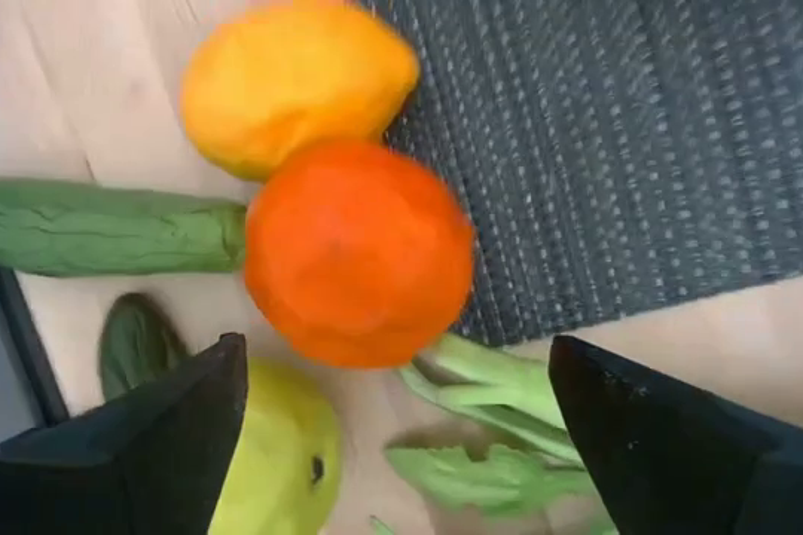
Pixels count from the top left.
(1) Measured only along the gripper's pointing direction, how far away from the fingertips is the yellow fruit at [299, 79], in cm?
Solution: About 5.8 centimeters
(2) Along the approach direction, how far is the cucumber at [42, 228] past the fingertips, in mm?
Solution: About 80 millimeters
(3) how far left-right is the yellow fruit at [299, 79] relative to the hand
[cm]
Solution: 2.9 centimeters to the left
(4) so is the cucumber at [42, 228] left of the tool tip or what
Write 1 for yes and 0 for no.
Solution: 1
